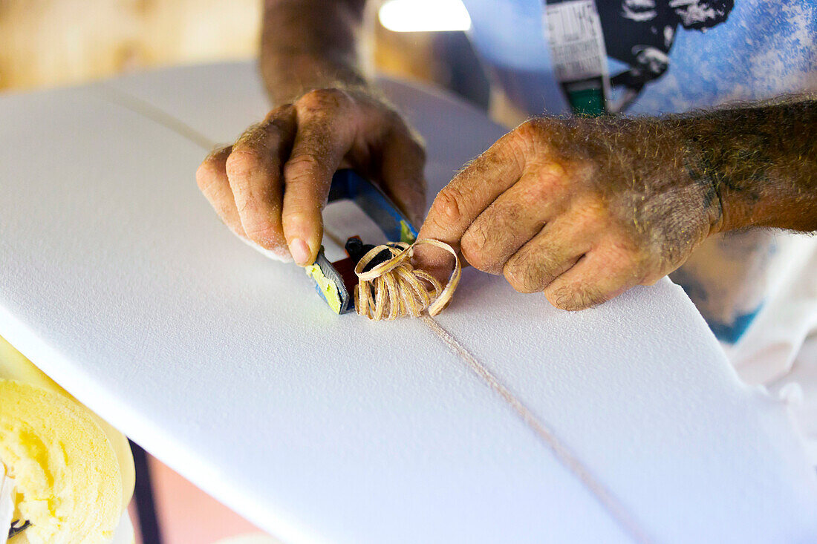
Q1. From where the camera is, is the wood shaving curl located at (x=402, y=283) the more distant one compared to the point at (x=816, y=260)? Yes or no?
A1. no

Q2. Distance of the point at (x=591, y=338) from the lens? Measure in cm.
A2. roughly 36.6 centimetres

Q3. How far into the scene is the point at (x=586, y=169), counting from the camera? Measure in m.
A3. roughly 0.352 metres

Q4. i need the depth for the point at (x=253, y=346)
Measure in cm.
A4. roughly 35.9 centimetres

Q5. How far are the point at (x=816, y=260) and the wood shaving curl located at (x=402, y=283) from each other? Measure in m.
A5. roughly 0.255 metres

